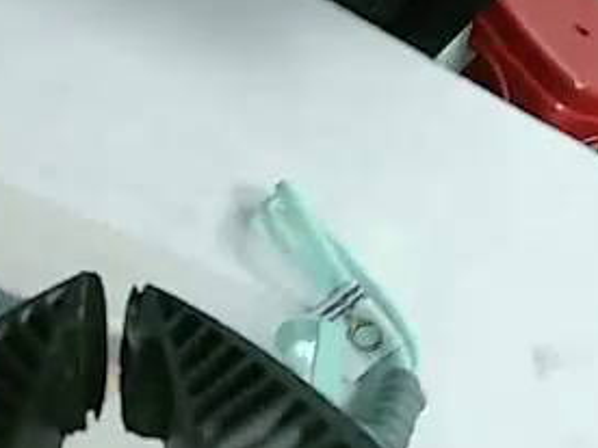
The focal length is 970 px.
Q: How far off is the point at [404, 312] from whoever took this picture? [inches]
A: 15.4in.
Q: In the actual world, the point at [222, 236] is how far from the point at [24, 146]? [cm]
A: 8.0cm.
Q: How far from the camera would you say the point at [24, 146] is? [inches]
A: 13.5in.
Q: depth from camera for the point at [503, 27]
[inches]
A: 49.7in.
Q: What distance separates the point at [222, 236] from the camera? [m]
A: 0.365m.
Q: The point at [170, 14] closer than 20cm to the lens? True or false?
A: False.
